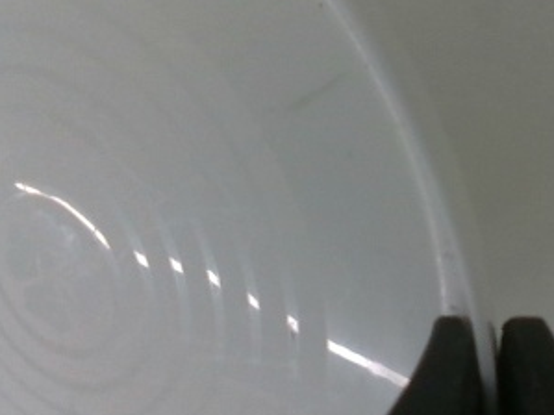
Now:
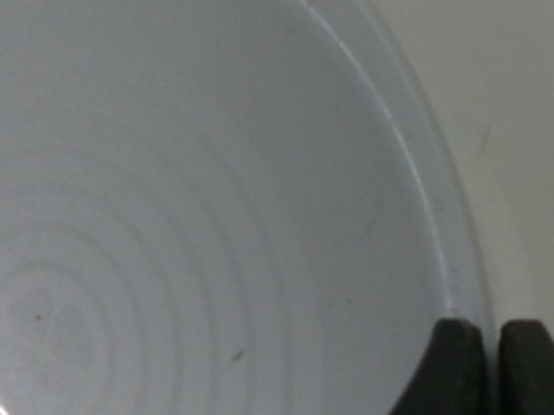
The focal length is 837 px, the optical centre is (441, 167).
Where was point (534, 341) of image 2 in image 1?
on the gripper
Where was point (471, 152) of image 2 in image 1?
[484, 47]
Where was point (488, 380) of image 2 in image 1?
on the gripper
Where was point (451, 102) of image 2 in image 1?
out of view
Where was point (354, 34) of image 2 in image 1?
out of view
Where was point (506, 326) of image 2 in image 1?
on the gripper
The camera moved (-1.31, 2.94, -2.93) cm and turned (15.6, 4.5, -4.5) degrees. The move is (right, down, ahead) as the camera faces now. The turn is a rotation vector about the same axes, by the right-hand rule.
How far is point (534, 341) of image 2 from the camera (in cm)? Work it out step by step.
Same point in image 1: it moves with the camera, so can't triangulate
Estimated depth ≈ 10.9 cm
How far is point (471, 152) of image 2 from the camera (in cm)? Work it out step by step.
Same point in image 1: (484, 47)
Lens distortion: small
Corrected for the turn = (484, 47) rotated by (-15.6, -4.5, 4.5) degrees = (418, 277)
Shift in y = 277 - 152 = 125 px
Pixels from centre = 277 - 167 = 110 px
Depth = (focal length × move down - pixels from centre × move ahead) / shift = (837 × 2.94 - 110 × (-2.93)) / 125 = (2460.78 - (-322.3)) / 125 = 2783.08 / 125 = 22.3 cm
